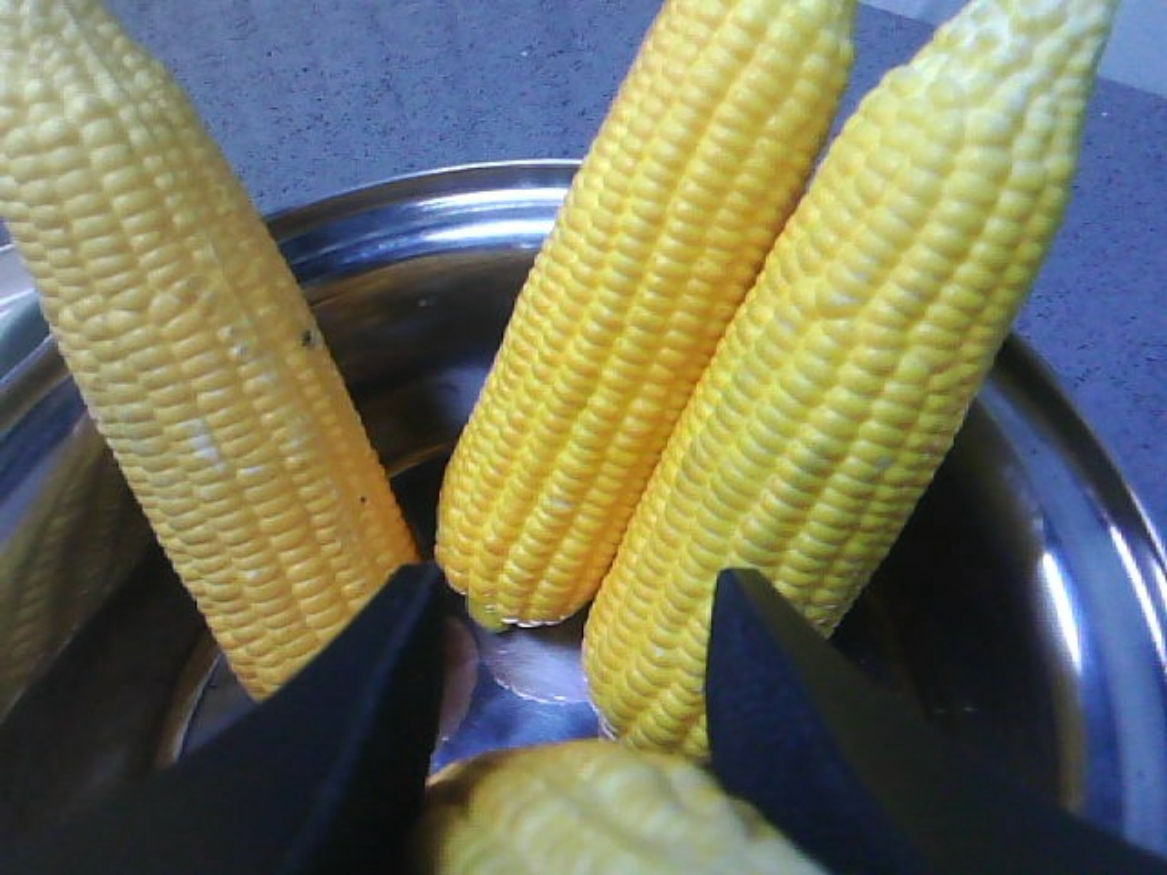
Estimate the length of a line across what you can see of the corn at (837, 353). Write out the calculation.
Physical size ≈ 4.3 cm
Edge pixels: (745, 305), (962, 420)
Size in the image = √((962 − 745)² + (420 − 305)²) = 246 px
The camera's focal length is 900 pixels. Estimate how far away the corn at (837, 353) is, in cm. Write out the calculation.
Depth = focal length × physical size ÷ size in the image = 900 × 4.3 ÷ 246 = 15.7 cm
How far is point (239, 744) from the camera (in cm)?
7.5
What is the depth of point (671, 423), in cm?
19.2
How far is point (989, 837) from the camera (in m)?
0.063
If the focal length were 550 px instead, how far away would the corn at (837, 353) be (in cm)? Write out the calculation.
Depth = focal length × physical size ÷ size in the image = 550 × 4.3 ÷ 246 = 9.6 cm
